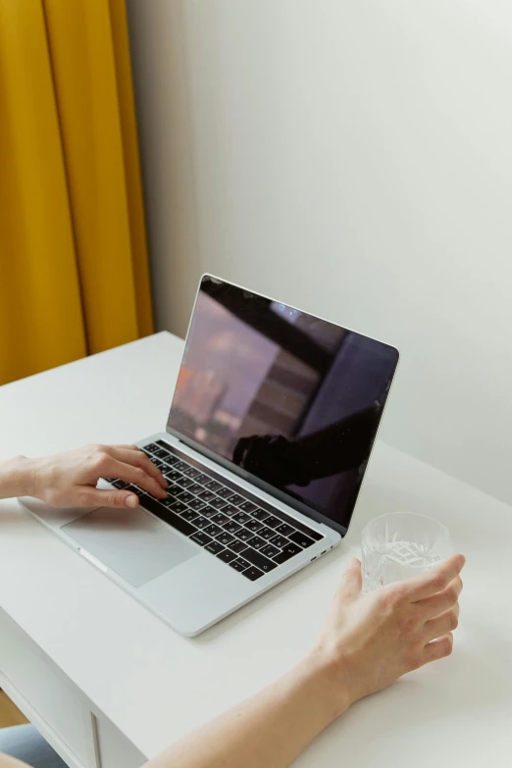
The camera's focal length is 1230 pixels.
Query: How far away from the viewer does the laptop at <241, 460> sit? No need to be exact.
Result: 4 feet
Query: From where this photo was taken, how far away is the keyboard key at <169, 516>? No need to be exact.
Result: 4 feet
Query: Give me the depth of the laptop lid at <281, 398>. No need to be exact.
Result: 4 feet
